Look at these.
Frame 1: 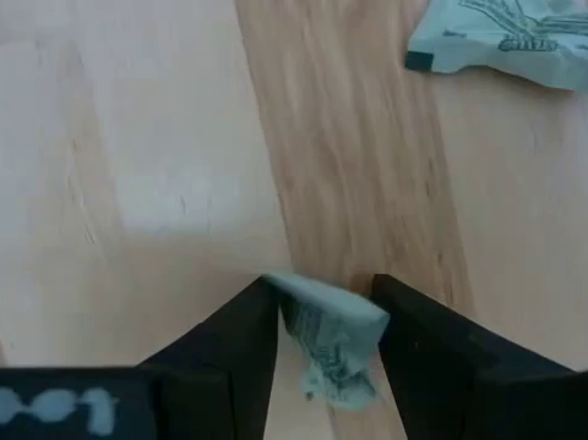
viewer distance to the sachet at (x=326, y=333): 9 centimetres
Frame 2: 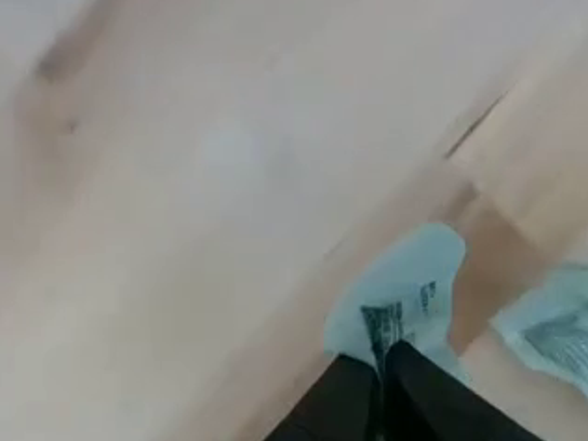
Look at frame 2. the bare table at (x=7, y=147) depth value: 16 centimetres
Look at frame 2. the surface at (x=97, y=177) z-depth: 16 centimetres
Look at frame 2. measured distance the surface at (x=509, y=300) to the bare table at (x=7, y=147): 14 centimetres
